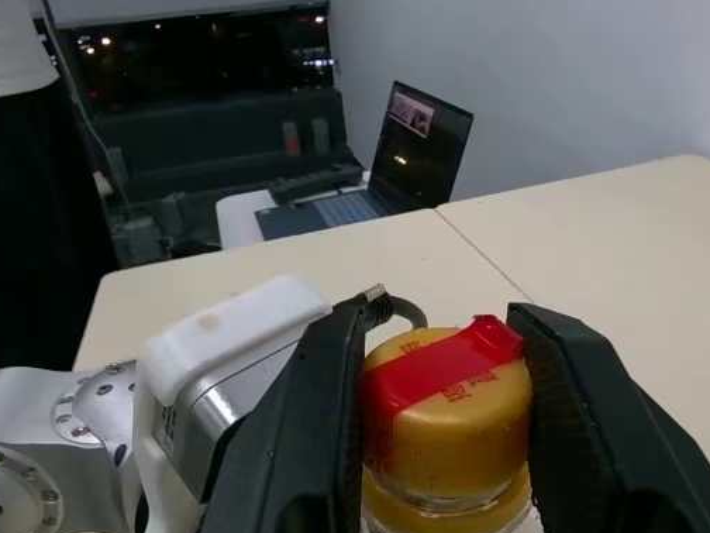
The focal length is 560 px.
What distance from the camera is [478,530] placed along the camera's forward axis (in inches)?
3.38

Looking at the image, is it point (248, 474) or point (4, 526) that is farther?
point (4, 526)

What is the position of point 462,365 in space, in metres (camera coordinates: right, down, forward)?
(0.017, 0.015, 0.084)

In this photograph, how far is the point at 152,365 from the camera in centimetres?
12.0

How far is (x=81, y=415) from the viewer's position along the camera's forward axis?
203 mm

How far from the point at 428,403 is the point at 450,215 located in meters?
0.594

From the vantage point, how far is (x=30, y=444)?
7.66 inches

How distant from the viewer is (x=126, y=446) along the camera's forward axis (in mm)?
190

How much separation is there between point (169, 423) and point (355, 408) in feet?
0.215

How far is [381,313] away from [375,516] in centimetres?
3.7

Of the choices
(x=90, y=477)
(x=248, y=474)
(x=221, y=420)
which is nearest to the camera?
(x=248, y=474)

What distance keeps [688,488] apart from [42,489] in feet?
0.706

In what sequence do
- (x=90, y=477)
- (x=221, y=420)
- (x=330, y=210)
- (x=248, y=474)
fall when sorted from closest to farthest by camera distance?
(x=248, y=474) < (x=221, y=420) < (x=90, y=477) < (x=330, y=210)

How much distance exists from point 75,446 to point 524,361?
16.9 cm

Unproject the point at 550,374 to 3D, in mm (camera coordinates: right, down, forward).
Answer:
(28, 15, 77)

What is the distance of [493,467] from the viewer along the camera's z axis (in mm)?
78

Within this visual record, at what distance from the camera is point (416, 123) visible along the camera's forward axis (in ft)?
3.296

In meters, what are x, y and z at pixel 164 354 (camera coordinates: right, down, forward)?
(-0.041, 0.019, 0.120)

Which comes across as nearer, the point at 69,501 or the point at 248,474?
the point at 248,474

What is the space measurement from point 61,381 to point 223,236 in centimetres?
73.2

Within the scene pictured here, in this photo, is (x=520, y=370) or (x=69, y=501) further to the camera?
(x=69, y=501)

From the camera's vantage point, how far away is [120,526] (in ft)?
0.689

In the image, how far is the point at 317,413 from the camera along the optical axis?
6.7cm
